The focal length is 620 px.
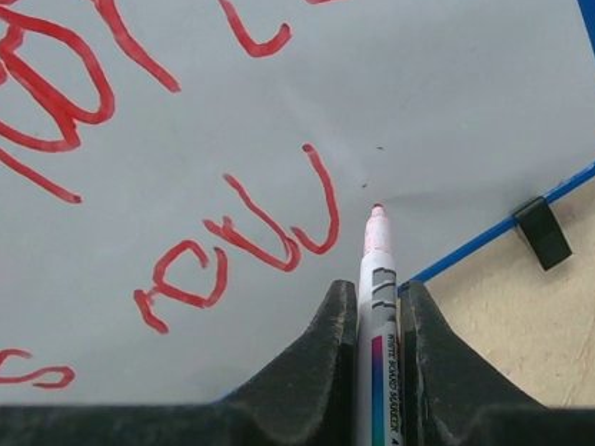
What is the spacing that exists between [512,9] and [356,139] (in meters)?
0.058

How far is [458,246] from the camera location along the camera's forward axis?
23.1 cm

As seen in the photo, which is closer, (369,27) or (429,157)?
(369,27)

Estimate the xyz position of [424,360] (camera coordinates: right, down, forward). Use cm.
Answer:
(2.0, 2.1, 9.4)

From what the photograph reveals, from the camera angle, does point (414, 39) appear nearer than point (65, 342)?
Yes

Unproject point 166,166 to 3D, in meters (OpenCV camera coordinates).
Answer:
(-0.035, -0.016, 0.179)

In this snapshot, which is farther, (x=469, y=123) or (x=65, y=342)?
(x=65, y=342)

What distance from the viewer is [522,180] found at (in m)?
0.214

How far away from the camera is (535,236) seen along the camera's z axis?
22.2cm

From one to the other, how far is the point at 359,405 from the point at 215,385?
0.510ft

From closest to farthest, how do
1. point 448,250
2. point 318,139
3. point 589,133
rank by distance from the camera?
point 318,139 < point 589,133 < point 448,250

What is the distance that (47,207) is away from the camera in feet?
0.592

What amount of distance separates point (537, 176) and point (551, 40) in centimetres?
5.5

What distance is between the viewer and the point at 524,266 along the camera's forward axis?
244mm

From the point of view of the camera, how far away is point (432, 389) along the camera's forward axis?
0.269 ft

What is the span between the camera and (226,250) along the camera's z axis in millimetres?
206

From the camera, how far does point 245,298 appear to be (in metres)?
0.223

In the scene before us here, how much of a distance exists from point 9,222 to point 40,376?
7.1 cm

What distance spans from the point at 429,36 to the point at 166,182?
84 millimetres

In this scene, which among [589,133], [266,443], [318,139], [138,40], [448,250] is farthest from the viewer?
[448,250]

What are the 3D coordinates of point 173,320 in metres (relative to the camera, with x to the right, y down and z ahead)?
(-0.042, 0.034, 0.222)

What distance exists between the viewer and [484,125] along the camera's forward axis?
0.192m

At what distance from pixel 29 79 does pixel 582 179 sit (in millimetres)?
182
